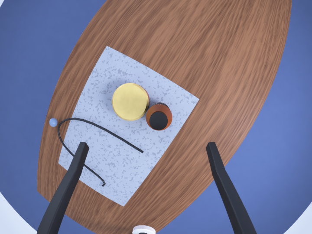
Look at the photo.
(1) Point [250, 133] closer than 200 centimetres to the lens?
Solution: yes
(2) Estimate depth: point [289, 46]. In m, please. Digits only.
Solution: 0.840
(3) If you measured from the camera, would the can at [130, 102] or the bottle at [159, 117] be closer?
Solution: bottle
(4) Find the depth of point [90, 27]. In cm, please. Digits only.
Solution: 29.8
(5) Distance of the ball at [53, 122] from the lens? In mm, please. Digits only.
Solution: 324
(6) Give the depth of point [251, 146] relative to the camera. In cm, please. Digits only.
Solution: 104.2
